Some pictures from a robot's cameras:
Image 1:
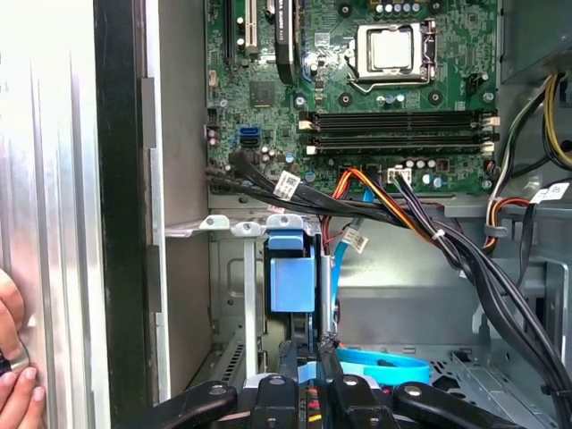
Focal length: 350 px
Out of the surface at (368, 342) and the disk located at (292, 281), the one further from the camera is the surface at (368, 342).
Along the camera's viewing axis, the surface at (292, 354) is 15.3 cm out.
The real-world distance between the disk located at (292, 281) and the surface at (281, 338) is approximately 3.2 cm.
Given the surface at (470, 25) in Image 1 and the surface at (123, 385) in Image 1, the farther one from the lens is the surface at (470, 25) in Image 1.
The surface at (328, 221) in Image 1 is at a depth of 26.0 cm.
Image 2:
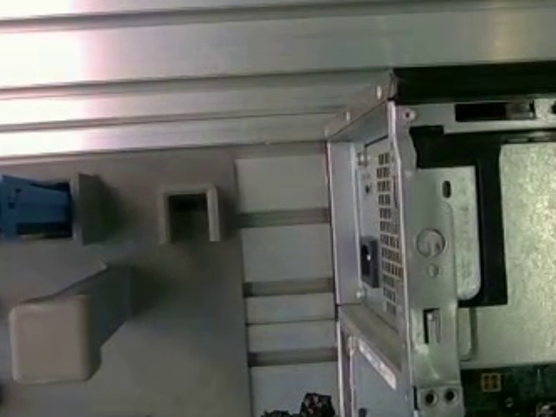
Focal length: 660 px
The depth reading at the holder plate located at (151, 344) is 37.3 cm.
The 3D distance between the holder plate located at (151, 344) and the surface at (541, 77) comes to 25.1 cm.
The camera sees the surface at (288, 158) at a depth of 38.2 cm.
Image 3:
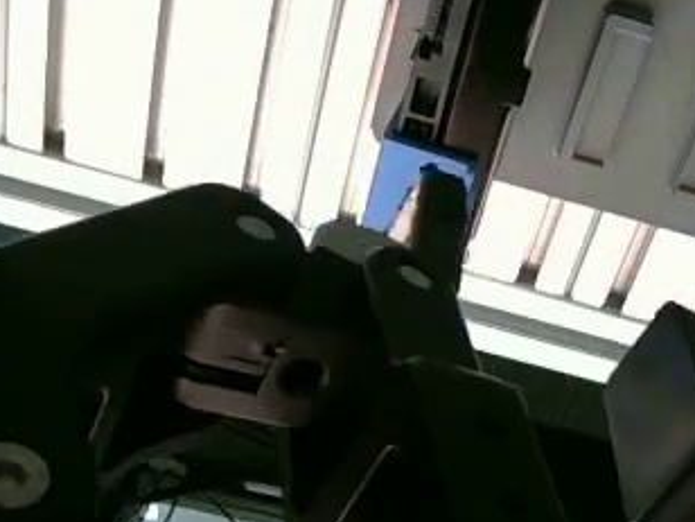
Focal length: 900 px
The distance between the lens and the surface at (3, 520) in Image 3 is 6.6 cm.
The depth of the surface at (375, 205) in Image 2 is 32.7 cm.
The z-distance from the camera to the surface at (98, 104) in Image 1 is 15.4 cm.
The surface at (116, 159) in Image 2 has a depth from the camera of 37.2 cm.
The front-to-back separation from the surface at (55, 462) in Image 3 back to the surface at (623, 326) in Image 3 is 30.6 cm.
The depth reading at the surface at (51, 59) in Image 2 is 37.3 cm.
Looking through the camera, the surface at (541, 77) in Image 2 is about 21.6 cm away.
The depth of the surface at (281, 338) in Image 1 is 17.7 cm.
